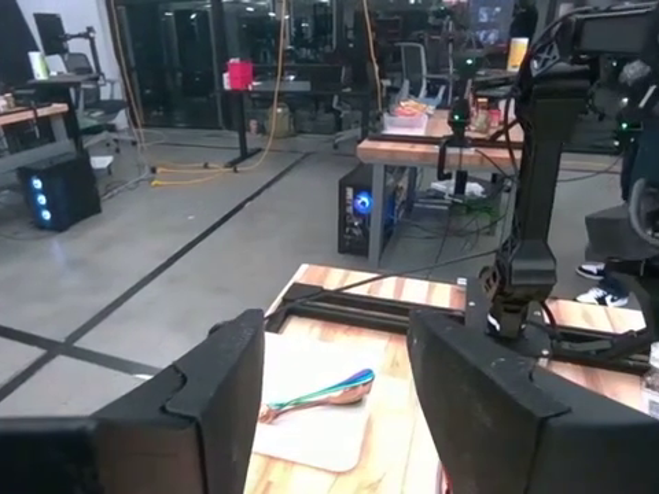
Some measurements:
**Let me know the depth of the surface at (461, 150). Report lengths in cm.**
around 186 cm

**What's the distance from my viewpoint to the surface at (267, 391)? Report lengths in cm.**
around 62 cm

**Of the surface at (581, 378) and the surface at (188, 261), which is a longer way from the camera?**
the surface at (188, 261)

